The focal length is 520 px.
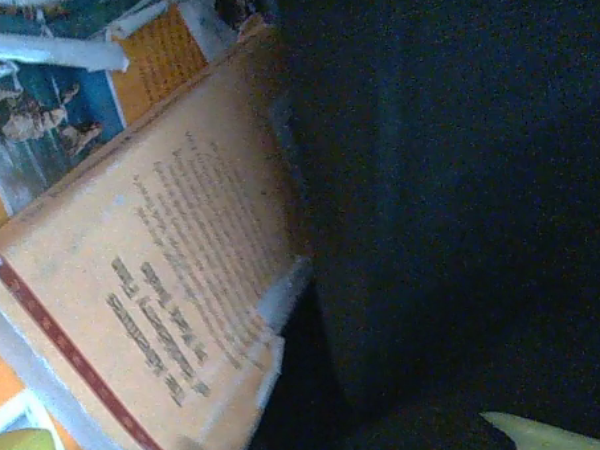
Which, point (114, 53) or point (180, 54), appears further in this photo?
point (180, 54)

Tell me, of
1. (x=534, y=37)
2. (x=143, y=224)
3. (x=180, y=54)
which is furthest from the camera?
(x=180, y=54)

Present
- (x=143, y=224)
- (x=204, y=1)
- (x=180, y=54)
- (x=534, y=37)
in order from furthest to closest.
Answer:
1. (x=204, y=1)
2. (x=180, y=54)
3. (x=143, y=224)
4. (x=534, y=37)

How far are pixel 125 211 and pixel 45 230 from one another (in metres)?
0.027

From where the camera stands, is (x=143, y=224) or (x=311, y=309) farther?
(x=311, y=309)

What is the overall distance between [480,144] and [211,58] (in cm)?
12.7

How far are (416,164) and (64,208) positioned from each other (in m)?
0.096

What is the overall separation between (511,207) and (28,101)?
0.140 m

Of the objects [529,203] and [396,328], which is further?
[396,328]

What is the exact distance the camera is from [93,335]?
13.8 centimetres

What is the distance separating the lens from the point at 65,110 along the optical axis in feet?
0.511

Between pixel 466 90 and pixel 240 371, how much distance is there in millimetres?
120

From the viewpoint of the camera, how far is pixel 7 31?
144 mm

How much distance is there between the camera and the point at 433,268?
0.162m

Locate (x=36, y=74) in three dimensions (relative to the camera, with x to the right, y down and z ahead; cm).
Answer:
(-7.8, -4.5, 14.9)

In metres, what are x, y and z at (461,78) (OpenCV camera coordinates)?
(0.040, -0.036, 0.135)

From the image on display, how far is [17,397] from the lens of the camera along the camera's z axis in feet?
0.446

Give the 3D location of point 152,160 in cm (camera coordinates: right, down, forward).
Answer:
(-4.7, -2.0, 16.4)

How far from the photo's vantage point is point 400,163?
146 mm

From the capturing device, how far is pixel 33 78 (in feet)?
0.485

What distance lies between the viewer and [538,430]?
0.276ft

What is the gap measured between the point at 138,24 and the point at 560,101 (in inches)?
5.67

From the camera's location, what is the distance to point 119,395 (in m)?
0.144
